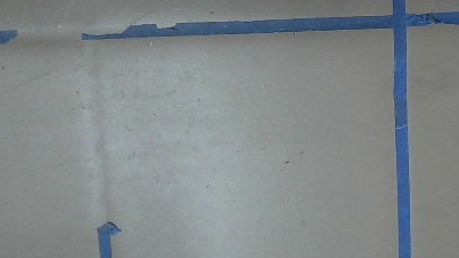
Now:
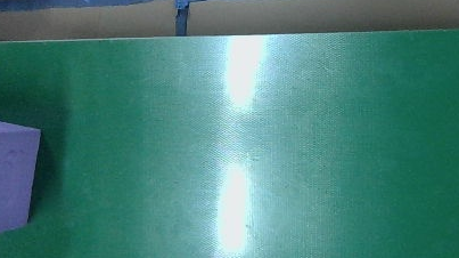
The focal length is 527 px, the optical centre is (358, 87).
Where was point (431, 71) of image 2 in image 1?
out of view
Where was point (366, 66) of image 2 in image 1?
out of view
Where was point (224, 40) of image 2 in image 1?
out of view
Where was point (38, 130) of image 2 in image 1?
out of view
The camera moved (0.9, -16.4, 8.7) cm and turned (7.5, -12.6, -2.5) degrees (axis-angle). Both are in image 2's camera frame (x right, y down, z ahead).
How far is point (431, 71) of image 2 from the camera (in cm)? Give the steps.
In image 1: out of view, so can't triangulate
Estimated depth ≈ 26.9 cm
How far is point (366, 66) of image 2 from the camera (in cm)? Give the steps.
In image 1: out of view, so can't triangulate
Estimated depth ≈ 27.6 cm
